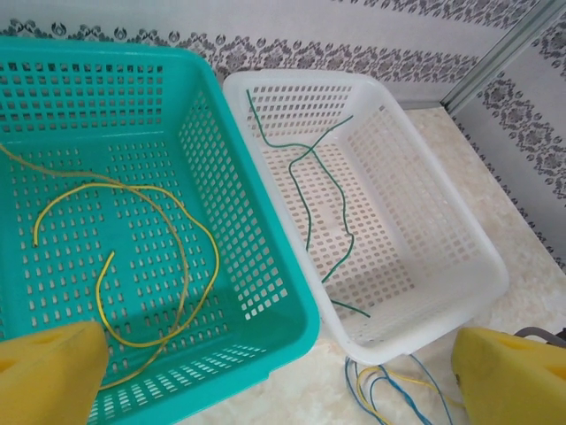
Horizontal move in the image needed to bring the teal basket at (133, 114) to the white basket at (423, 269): right.
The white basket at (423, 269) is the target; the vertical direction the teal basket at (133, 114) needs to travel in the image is down.
